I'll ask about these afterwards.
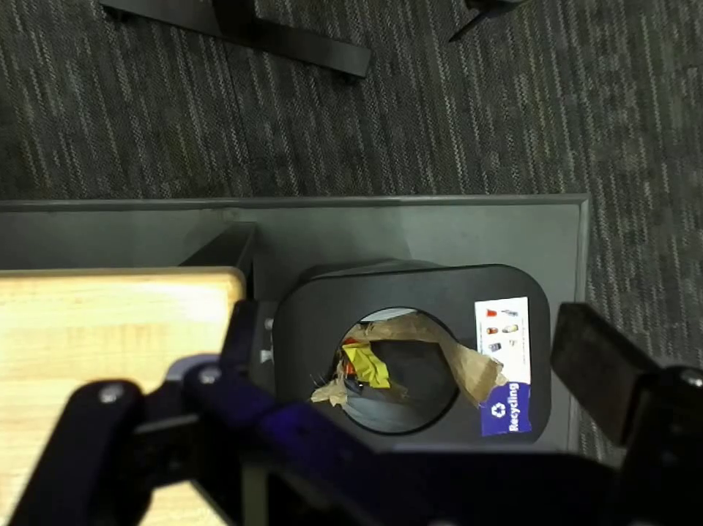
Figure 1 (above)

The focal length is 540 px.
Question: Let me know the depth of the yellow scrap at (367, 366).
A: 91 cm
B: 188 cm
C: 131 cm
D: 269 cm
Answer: A

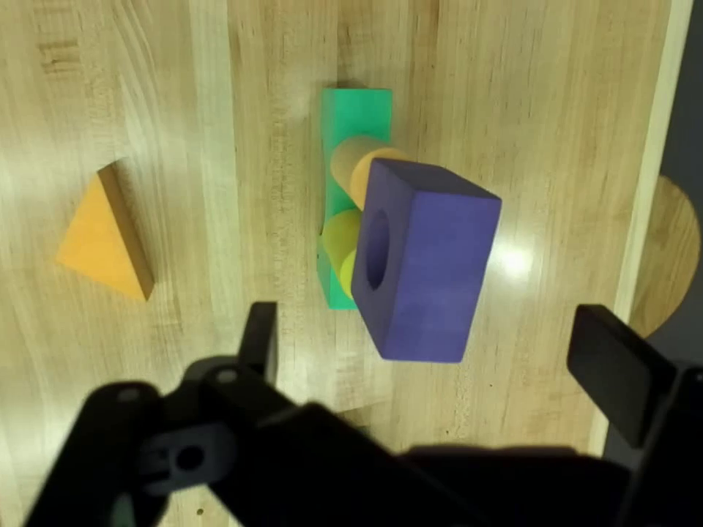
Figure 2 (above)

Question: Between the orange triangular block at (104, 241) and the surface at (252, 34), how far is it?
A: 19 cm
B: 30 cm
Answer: A

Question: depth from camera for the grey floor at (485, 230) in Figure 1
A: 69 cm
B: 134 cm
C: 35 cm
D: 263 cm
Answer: B

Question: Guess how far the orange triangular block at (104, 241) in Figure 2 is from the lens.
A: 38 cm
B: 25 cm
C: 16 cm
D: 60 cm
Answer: A

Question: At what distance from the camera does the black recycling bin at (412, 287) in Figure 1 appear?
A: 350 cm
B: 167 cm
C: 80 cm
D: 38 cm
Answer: C

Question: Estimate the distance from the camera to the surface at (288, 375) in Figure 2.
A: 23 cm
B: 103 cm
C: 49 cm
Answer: C

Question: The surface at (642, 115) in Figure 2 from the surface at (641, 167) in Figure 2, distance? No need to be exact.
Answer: 5 cm

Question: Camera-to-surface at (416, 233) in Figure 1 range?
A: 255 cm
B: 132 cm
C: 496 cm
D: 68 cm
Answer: B

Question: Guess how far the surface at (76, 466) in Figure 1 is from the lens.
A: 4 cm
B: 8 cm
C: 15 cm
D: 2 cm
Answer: B

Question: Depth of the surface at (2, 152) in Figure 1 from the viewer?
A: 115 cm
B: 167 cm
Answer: A

